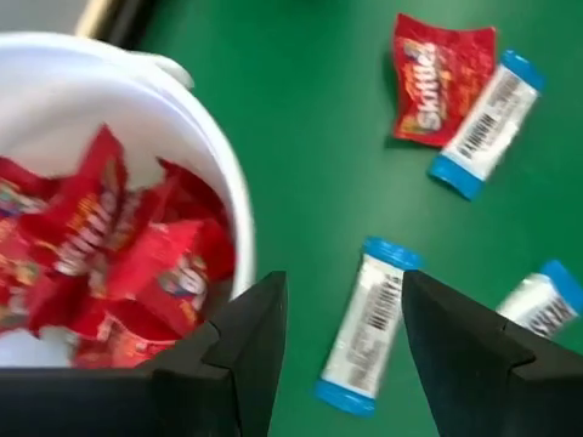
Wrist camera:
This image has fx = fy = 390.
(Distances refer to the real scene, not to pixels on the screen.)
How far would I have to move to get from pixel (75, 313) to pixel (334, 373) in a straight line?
approximately 12.8 cm

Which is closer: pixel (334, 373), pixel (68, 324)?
pixel (68, 324)

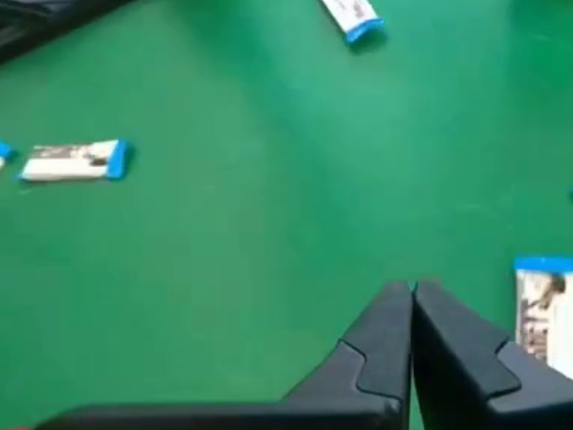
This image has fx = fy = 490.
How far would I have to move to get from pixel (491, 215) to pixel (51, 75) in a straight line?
approximately 41.1 cm

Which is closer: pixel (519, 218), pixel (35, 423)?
pixel (519, 218)

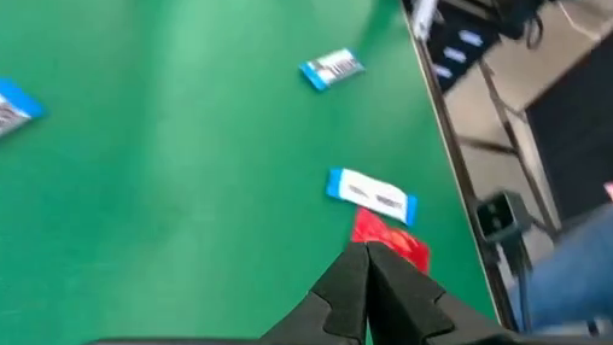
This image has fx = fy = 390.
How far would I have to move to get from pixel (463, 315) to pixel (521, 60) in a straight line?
approximately 311.6 cm

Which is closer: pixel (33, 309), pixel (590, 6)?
pixel (33, 309)

